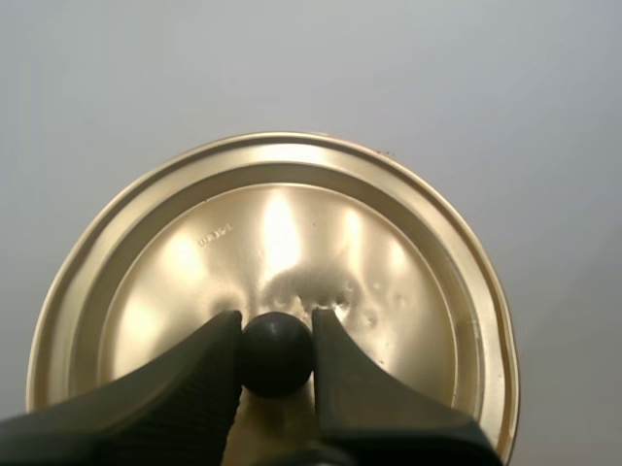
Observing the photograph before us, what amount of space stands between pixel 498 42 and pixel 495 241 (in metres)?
0.20

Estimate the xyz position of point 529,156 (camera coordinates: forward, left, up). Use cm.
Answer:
(38.3, -21.6, 7.7)

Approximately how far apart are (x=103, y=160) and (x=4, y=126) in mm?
88

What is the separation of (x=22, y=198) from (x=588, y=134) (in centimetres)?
55.2

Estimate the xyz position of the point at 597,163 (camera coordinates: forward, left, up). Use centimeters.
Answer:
(39.8, -29.7, 7.3)

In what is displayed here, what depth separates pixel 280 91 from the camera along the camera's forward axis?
36.4 centimetres

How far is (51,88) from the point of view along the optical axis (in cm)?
34.3

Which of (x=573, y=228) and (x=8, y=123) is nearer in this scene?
(x=8, y=123)

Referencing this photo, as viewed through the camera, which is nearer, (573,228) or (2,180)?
(2,180)

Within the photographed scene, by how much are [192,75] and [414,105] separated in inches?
8.52

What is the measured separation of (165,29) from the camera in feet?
1.17

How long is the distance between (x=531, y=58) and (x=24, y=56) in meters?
0.48

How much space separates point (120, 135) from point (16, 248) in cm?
13.3

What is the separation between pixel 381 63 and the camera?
37.0cm

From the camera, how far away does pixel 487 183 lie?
1.243ft

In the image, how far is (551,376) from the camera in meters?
0.44

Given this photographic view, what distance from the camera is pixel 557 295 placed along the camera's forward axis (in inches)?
16.51

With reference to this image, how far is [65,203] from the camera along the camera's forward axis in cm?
33.6

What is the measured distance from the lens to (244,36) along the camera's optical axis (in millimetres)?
363

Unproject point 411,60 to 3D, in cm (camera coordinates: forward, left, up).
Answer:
(37.0, -9.2, 16.9)
